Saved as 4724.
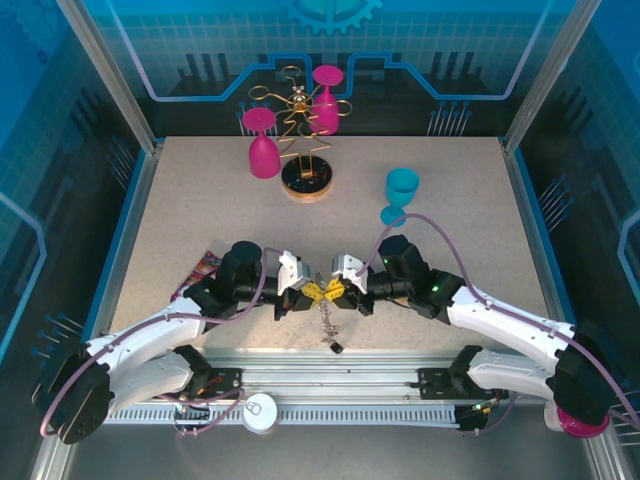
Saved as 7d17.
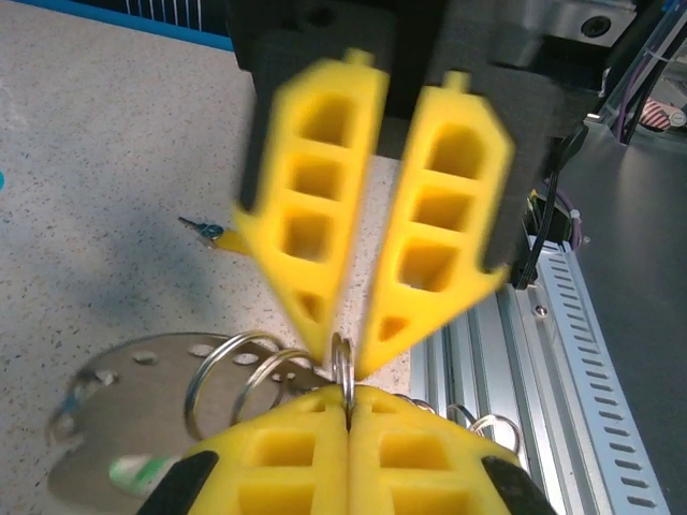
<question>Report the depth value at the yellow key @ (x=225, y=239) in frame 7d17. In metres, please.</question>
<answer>0.342</answer>
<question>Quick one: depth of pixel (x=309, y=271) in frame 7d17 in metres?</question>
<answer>0.085</answer>
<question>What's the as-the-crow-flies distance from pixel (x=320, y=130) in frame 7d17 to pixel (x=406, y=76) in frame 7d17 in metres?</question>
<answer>0.034</answer>
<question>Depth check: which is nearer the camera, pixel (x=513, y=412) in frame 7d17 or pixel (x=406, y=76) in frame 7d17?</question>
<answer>pixel (x=406, y=76) in frame 7d17</answer>
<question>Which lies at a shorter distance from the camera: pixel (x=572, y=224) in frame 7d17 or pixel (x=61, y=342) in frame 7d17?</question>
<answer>pixel (x=61, y=342) in frame 7d17</answer>
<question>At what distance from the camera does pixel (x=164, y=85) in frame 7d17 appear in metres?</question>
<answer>0.498</answer>
